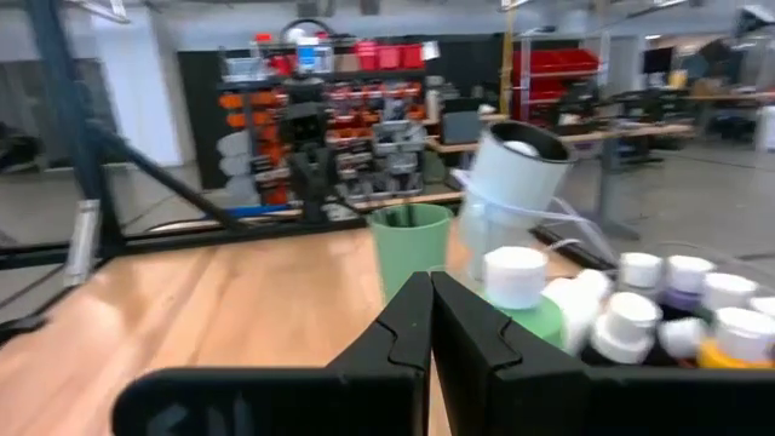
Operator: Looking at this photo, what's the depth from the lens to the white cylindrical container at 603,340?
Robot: 273 mm
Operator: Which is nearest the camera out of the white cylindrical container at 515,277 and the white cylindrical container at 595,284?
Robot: The white cylindrical container at 515,277
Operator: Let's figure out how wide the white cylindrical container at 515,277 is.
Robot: 28 mm
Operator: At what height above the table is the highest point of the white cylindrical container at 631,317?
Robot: 102 mm
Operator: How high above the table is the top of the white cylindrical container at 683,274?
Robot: 109 mm
